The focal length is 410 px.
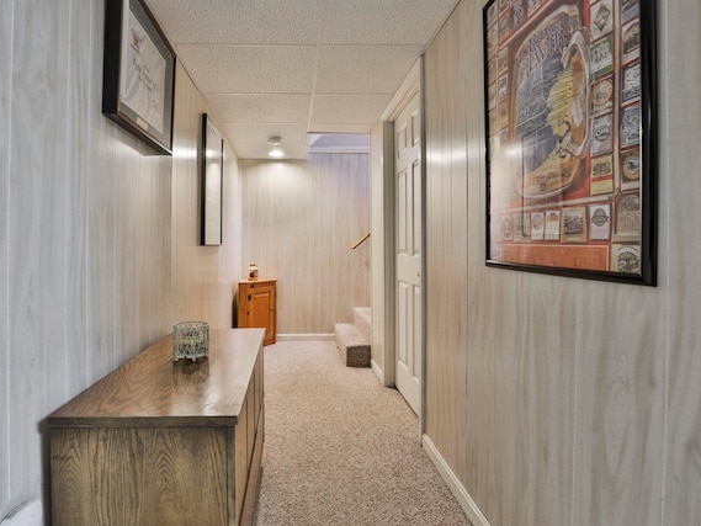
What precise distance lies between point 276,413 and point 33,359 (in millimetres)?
1977

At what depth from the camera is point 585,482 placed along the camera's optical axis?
104cm

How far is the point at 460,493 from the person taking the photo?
1.81 meters

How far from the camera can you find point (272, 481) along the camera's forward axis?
1.98m

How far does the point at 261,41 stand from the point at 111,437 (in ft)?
6.21

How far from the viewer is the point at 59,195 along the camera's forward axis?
1113 millimetres

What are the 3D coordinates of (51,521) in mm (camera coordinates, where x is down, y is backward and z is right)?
(657, -1019, -761)

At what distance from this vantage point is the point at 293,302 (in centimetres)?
504

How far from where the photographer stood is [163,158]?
2.01 m

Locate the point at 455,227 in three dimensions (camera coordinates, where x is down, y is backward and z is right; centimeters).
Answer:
(-16, -190, 48)

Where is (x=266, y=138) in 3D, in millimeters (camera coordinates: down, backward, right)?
(-1216, -3993, -822)

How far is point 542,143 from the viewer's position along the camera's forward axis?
121 centimetres

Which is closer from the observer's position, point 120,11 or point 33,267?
point 33,267

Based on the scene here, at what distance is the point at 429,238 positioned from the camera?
2.26 m

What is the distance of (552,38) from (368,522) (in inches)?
72.4

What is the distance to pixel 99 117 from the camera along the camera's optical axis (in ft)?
4.39

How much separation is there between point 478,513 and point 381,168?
8.22ft

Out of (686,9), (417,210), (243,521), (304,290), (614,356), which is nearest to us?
(686,9)

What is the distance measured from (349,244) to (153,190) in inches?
133

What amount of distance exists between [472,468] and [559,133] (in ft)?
4.36

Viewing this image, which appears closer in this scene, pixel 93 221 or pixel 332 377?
pixel 93 221

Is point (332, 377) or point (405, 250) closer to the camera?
point (405, 250)

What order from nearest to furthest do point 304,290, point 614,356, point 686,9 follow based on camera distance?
point 686,9 < point 614,356 < point 304,290
